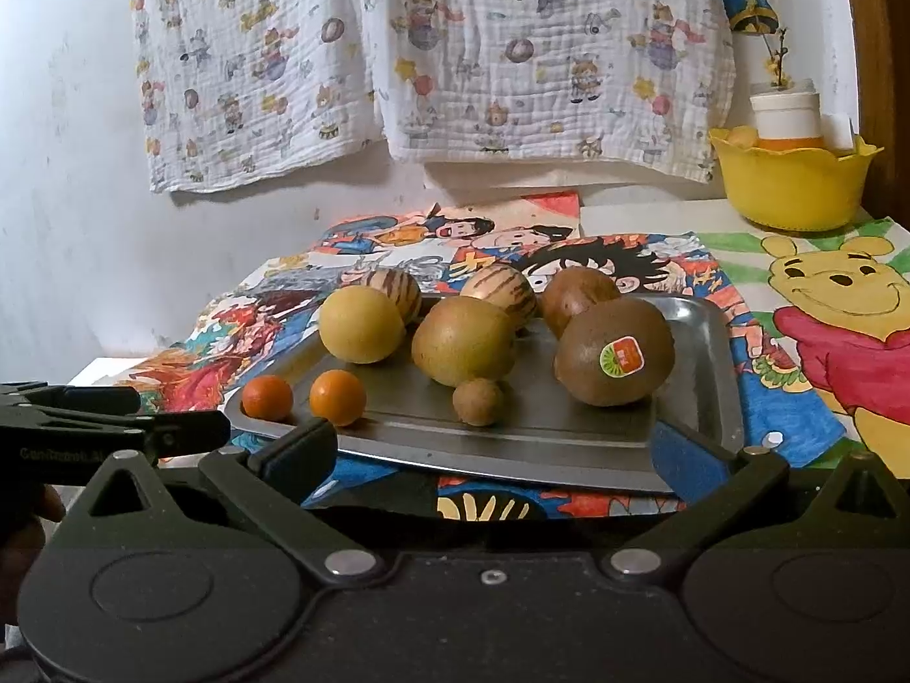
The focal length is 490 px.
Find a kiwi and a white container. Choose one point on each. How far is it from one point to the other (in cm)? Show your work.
Kiwi: pixel (613, 356), depth ≈ 23.3 cm
White container: pixel (790, 115), depth ≈ 41.3 cm
Gap in the image plane ≈ 33.7 cm
Depth gap = 41.3 - 23.3 = 18.0 cm
Straight-line distance = sqrt(gap in the image plane^2 + depth gap^2) = sqrt(33.7^2 + 18.0^2) = 38.2 cm
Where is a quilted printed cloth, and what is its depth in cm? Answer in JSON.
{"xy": [320, 6], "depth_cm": 55.8}
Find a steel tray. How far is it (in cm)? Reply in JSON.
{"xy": [552, 439], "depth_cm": 24.2}
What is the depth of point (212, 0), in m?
0.581
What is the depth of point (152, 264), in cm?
85.4
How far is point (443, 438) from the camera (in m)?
0.256
